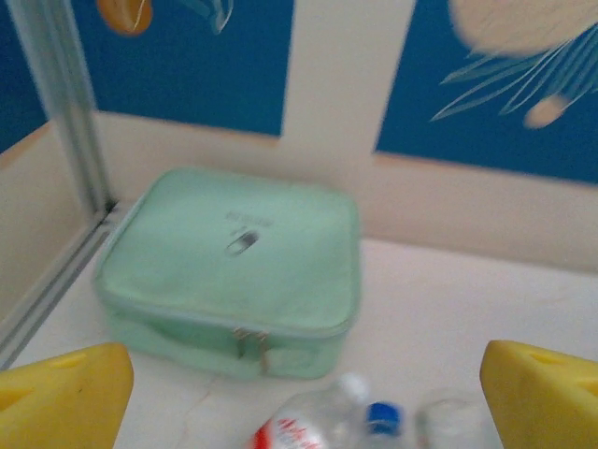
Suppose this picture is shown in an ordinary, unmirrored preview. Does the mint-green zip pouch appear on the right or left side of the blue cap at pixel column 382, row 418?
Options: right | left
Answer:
left
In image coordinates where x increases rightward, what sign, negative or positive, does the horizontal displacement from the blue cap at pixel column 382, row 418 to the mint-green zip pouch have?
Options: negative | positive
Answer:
negative
